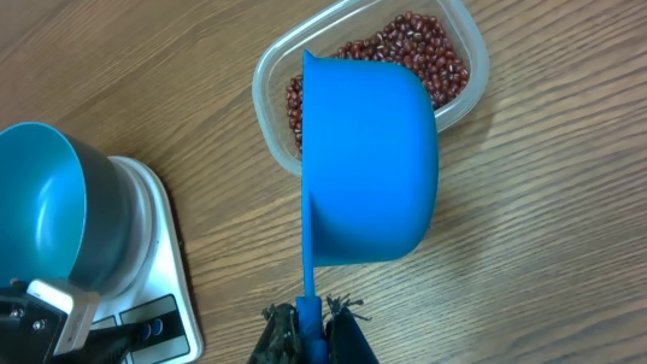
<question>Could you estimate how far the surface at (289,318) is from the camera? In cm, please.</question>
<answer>8.1cm</answer>
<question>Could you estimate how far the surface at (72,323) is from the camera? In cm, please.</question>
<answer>25.8cm</answer>
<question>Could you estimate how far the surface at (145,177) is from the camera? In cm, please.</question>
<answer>38.3cm</answer>
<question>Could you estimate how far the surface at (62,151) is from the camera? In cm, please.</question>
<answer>36.5cm</answer>
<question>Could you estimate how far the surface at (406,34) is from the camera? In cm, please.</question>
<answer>29.6cm</answer>
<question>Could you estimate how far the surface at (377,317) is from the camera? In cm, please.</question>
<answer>30.9cm</answer>
